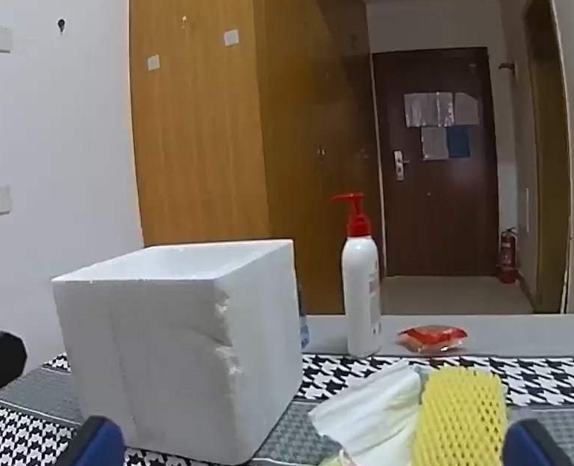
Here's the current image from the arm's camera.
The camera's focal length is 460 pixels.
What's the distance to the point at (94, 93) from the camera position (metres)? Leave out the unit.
1.61

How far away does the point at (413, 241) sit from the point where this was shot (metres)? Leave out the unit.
3.96

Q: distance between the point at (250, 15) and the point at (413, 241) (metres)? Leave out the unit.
2.83

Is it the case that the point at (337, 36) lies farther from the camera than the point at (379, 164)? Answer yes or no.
no

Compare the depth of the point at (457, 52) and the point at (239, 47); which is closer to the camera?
point at (239, 47)

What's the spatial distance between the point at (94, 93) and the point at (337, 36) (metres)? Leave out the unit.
1.74

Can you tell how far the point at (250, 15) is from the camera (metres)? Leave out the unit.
1.59

